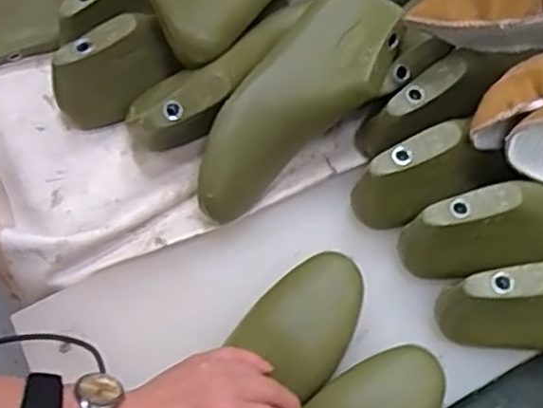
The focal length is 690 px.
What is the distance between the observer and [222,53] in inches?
24.52

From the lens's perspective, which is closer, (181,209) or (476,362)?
(476,362)

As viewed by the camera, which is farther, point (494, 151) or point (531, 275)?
point (494, 151)

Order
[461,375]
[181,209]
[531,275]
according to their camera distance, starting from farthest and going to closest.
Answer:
[181,209] > [461,375] > [531,275]

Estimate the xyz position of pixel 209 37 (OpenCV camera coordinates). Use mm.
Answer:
(-54, -147, 616)

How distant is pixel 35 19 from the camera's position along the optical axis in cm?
69.5

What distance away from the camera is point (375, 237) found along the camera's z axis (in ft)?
2.061

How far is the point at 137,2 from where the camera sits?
0.675 meters

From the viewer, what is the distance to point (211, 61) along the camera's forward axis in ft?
2.034

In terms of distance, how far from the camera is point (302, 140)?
61.4cm

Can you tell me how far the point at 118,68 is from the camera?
2.077 ft

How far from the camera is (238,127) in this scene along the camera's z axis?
59.3 cm

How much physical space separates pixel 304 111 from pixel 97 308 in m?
0.247

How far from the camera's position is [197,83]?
59.5 cm

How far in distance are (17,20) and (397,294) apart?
1.489 feet

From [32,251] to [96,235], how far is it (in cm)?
5.3

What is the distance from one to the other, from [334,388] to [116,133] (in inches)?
12.80

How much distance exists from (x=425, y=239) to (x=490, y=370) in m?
0.125

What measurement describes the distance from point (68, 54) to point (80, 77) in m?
0.022

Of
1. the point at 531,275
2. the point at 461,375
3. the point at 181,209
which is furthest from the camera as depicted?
the point at 181,209

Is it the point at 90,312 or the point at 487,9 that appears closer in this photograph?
the point at 487,9

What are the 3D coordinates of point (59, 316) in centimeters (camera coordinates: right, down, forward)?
(-18.1, 9.6, 60.1)

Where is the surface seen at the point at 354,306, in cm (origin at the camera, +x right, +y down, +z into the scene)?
(7.0, 8.5, 57.5)
